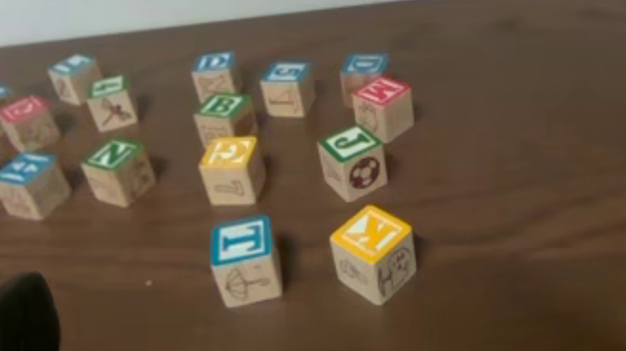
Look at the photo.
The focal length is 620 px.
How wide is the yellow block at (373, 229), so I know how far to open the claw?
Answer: 27 mm
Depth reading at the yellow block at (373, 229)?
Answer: 304 mm
